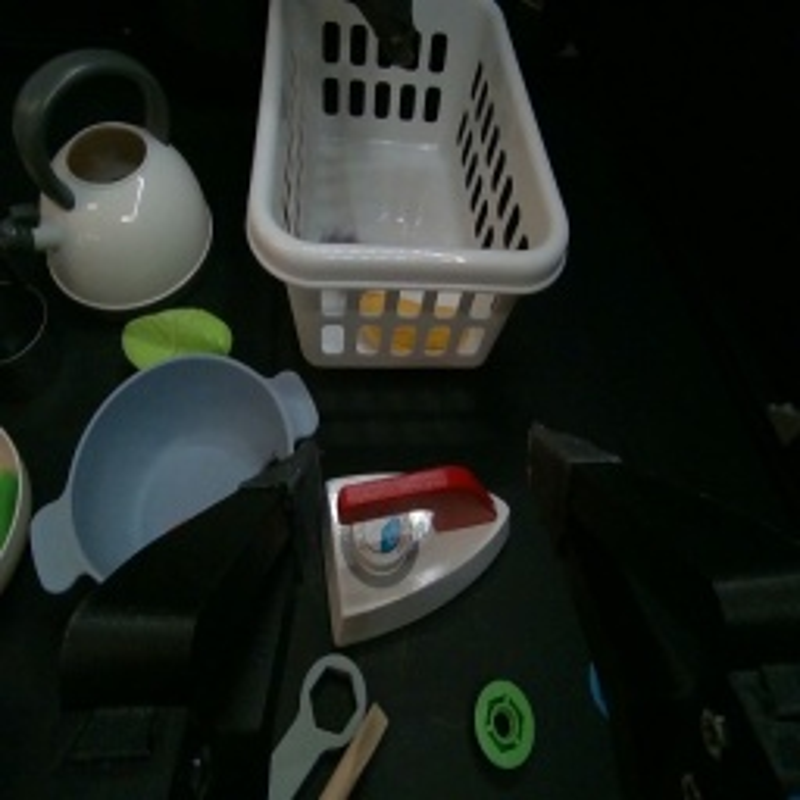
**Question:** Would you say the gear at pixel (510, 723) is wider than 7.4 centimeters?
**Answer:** no

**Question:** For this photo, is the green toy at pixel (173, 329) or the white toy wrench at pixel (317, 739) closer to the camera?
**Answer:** the white toy wrench

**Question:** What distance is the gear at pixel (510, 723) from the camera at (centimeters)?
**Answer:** 26.7 centimeters

